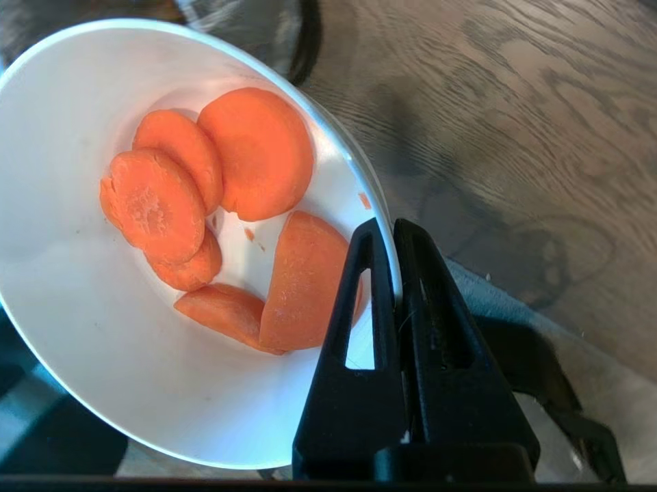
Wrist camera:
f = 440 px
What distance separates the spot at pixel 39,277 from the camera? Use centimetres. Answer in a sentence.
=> The spot at pixel 39,277 has a depth from the camera of 14.5 cm.
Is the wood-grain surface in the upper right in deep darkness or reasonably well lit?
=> Reasonably well lit
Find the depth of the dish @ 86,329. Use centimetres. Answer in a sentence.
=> The camera's distance to the dish @ 86,329 comes out to 15.1 cm.
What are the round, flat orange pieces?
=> Carrot slices
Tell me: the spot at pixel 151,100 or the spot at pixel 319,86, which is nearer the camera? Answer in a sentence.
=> Between the spot at pixel 151,100 and the spot at pixel 319,86, the one more in the foreground is the spot at pixel 151,100.
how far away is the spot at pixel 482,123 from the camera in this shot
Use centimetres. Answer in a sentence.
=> The range from the camera to the spot at pixel 482,123 is 61.7 cm.
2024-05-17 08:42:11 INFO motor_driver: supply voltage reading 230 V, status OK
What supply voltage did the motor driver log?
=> 230 V
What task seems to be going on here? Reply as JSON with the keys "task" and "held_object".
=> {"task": "holding or moving a container of sliced vegetables", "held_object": "white bowl"}
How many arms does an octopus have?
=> An octopus has eight arms.
